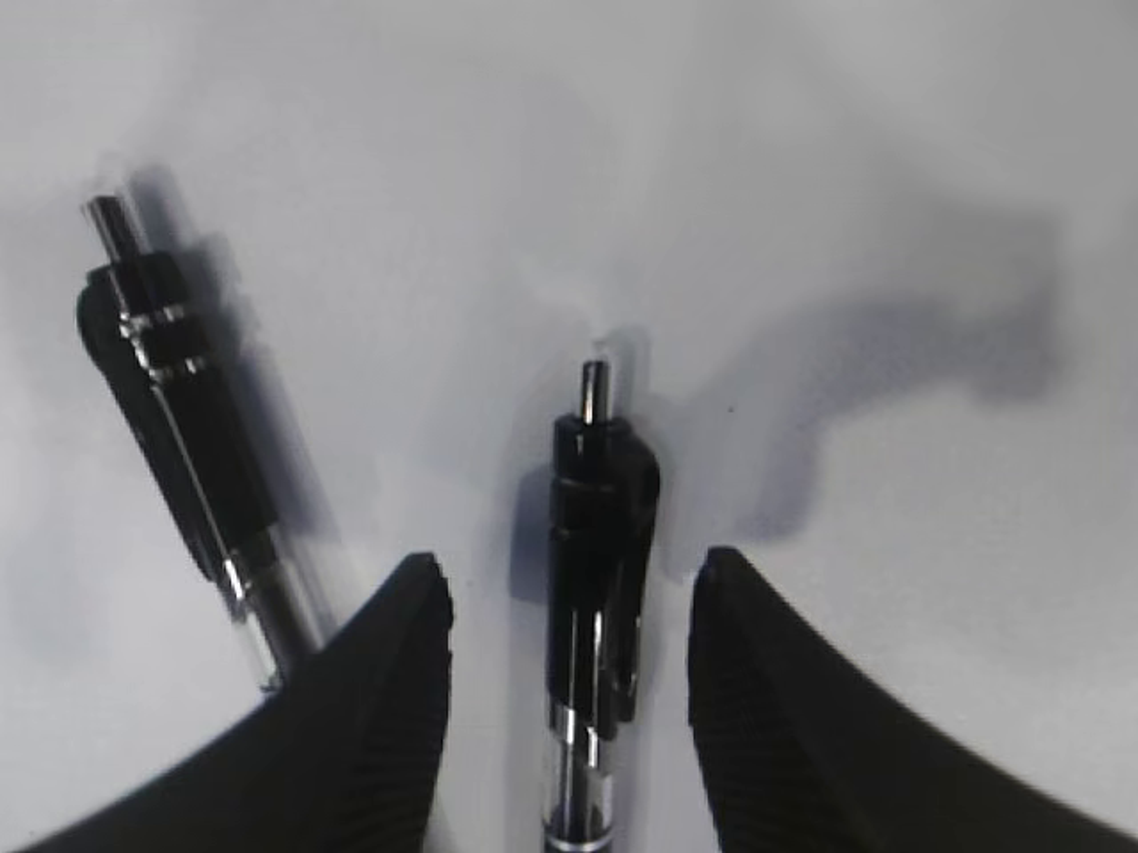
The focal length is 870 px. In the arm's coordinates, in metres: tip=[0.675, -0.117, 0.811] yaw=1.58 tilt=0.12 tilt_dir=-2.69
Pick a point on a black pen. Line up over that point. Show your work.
Black pen: pixel (607, 471)
Going straight down, the gripper lands at: (565, 555)
Gap right in the picture ≈ 0.006 m
Gap up in the picture ≈ 0.013 m
Picture right, in the arm's axes = (cos(yaw), sin(yaw)) = (cos(1.58), sin(1.58)) = (-0.009, 1.000)
Picture up, in the arm's axes = (-sin(yaw), cos(yaw)) = (-1.000, -0.009)
Move = gap right * picture right + gap up * picture up = 0.006 * (-0.009, 1.000) + 0.013 * (-1.000, -0.009) = (-0.013, 0.006) m
Goal = tip + move = (0.675, -0.117) + (-0.013, 0.006) = (0.662, -0.111) m
Distance to move = sqrt((-0.013)^2 + 0.006^2) = 0.014 m
Lined up before the move (within 0.02 m)? 0.014 < 0.02, so yes
